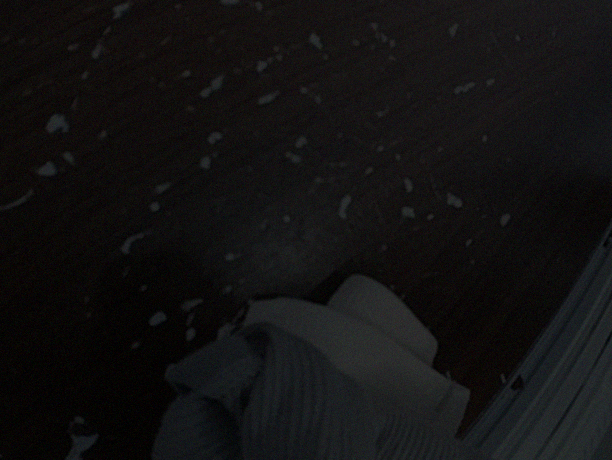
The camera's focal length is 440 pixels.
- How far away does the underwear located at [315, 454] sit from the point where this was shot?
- Roughly 62 millimetres.
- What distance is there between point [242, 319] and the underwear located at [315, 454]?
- Roughly 49 millimetres.
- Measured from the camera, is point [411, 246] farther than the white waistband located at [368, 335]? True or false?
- True.
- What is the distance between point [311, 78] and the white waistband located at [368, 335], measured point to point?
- Roughly 67 millimetres.
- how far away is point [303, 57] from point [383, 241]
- Roughly 57 millimetres.
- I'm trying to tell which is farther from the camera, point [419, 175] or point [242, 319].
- Point [419, 175].
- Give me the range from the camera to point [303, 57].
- Roughly 111 millimetres.
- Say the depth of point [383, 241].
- Roughly 129 millimetres.
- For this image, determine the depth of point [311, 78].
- Roughly 113 millimetres.
